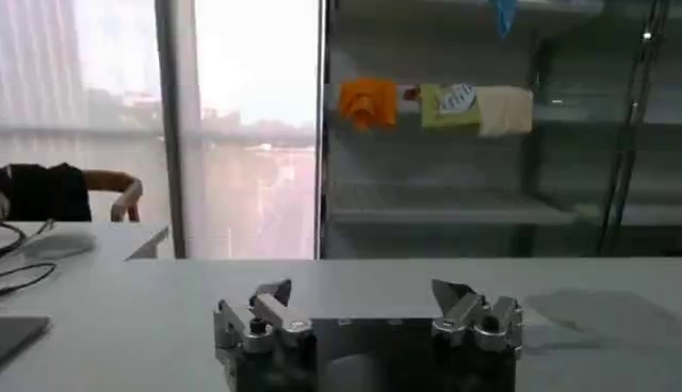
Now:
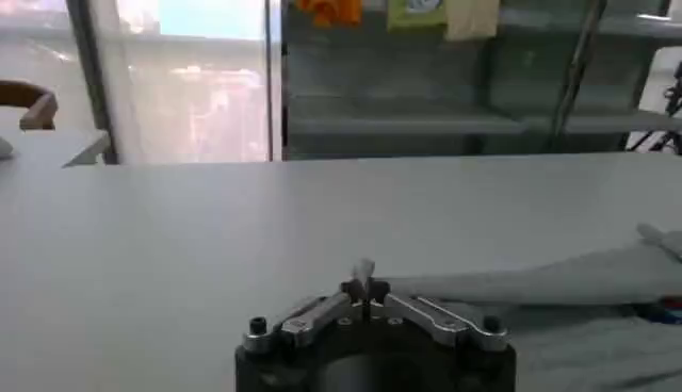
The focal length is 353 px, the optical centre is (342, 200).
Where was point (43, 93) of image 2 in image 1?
[132, 181]
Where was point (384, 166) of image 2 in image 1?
[399, 267]
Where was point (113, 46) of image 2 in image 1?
[193, 142]
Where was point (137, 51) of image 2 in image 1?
[212, 146]
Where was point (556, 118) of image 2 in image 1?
[608, 210]
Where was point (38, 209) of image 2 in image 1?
[97, 300]
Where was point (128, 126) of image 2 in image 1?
[196, 208]
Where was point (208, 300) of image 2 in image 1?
out of view
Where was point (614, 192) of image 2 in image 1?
[647, 307]
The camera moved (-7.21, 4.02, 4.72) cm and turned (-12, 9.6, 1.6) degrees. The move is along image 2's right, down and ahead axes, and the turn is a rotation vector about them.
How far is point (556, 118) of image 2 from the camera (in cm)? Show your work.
In image 1: (608, 210)
Lens distortion: small
Without the rotation = (608, 210) rotated by (12, -9.6, -1.6) degrees = (528, 132)
Shift in x = 528 − 556 = -28 px
Pixels from centre = 528 − 342 = 186 px
Depth = (focal length × move right − pixels from centre × move ahead) ÷ shift = (353 × (-7.21) − 186 × 4.72) ÷ (-28) = (-2545.13 − 877.92) ÷ (-28) = -3423.05 ÷ (-28) = 122.3 cm
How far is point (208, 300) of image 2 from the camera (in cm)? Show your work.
In image 1: out of view, so can't triangulate
Depth by eye ≈ 26.9 cm
